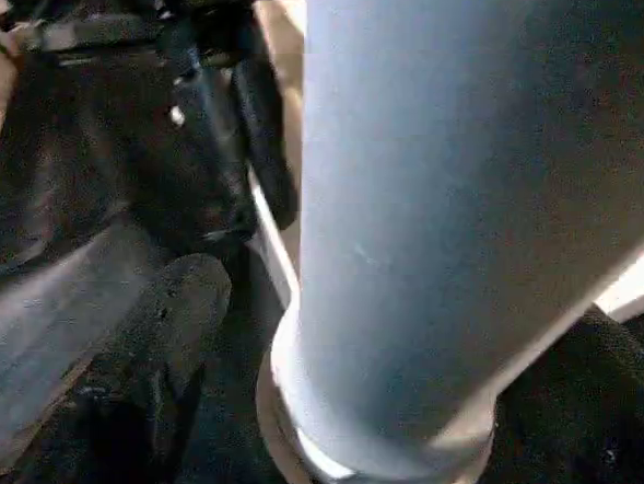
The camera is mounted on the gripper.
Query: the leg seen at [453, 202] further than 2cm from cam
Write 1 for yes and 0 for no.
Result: 1
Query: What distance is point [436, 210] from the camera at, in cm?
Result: 4.5cm
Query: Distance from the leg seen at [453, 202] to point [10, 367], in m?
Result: 0.153m
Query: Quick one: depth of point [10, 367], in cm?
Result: 13.7cm
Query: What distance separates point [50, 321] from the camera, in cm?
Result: 14.4cm
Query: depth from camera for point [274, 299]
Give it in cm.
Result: 16.0cm
